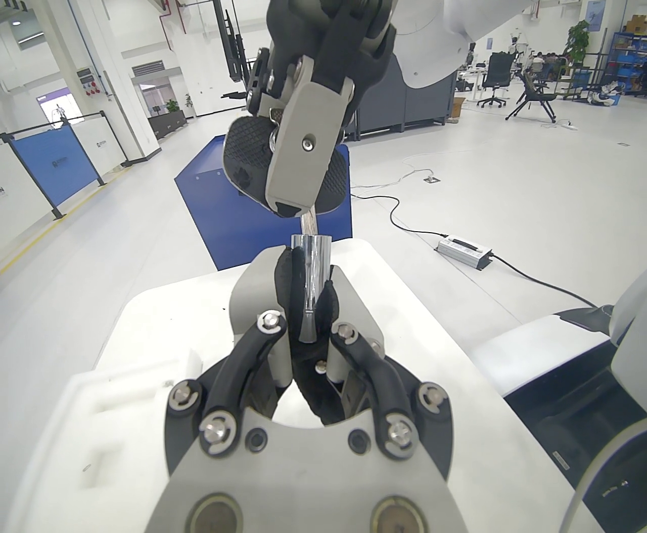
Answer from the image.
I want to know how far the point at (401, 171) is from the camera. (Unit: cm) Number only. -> 271.2
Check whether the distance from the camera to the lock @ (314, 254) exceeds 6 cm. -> Yep
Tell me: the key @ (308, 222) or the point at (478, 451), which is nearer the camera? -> key @ (308, 222)
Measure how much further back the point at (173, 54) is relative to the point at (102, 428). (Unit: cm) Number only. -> 490.8
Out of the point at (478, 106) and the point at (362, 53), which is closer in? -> point at (362, 53)
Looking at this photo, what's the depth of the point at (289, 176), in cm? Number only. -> 9.9
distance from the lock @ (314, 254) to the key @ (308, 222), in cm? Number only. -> 1.7
